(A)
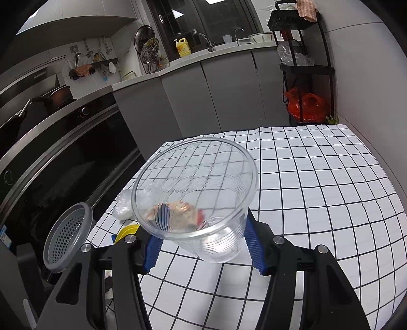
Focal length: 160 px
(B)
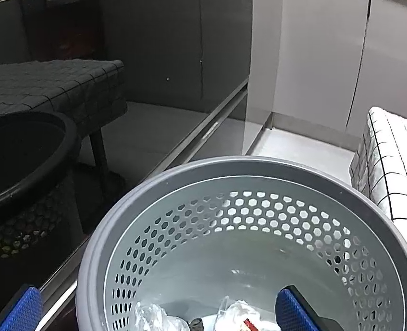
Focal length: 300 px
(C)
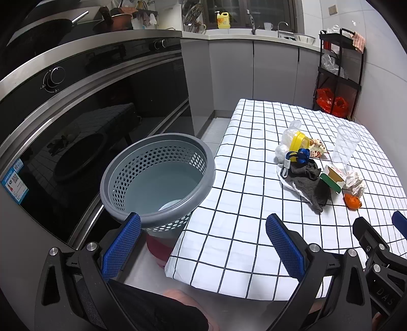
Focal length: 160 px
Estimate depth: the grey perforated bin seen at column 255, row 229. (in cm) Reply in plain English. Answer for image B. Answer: Estimated at 32.7 centimeters.
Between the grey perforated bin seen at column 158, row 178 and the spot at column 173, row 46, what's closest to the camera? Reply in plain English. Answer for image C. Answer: Closer: the grey perforated bin seen at column 158, row 178
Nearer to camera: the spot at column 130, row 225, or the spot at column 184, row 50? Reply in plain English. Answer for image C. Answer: The spot at column 130, row 225, it seems.
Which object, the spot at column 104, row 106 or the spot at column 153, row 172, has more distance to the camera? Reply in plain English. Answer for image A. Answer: The spot at column 104, row 106 is the more distant one.
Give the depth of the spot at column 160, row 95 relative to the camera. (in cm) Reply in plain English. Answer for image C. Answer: The camera is 59.3 centimeters from the spot at column 160, row 95.
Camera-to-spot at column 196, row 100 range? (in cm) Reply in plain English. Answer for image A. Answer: Estimated at 108.8 centimeters.
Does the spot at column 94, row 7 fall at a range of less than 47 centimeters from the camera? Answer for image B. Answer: Yep
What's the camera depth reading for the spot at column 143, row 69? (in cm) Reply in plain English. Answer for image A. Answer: The camera is 122.6 centimeters from the spot at column 143, row 69.
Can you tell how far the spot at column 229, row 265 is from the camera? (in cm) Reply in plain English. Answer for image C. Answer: 18.6 centimeters or so.
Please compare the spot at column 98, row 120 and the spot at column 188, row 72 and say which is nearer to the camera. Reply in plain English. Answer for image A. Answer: the spot at column 98, row 120
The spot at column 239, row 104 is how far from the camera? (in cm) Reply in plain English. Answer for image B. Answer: The spot at column 239, row 104 sits about 75.3 centimeters away.
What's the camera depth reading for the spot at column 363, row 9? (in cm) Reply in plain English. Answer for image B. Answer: Looks like 91.4 centimeters.
